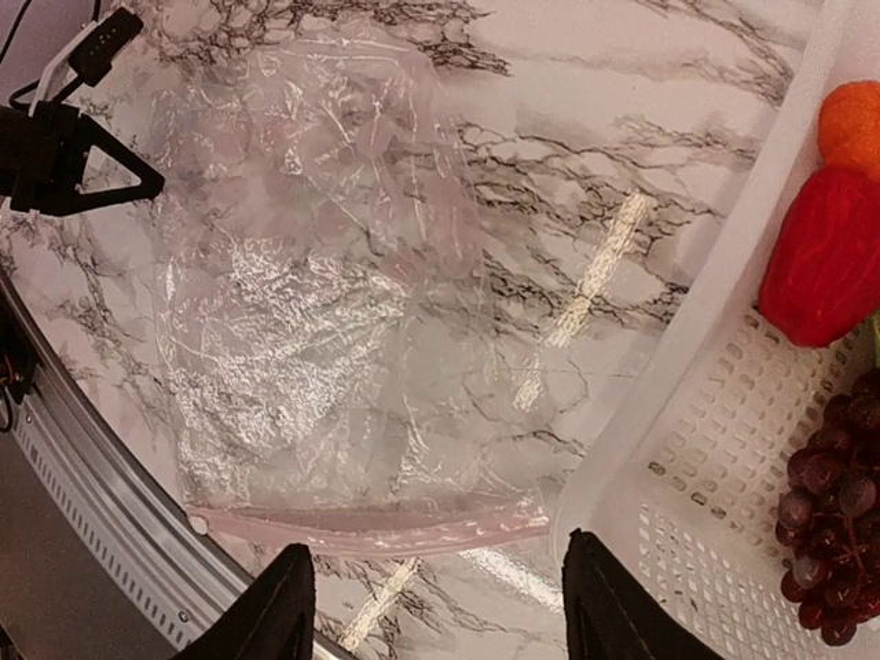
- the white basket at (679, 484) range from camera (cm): 23
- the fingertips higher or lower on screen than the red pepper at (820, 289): lower
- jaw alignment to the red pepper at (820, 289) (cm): 18 right, then 3 up
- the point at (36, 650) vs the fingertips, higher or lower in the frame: lower
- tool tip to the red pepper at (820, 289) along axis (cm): 9
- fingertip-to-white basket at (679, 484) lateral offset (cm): 14 right
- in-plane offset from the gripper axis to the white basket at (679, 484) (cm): 14 right, then 9 down
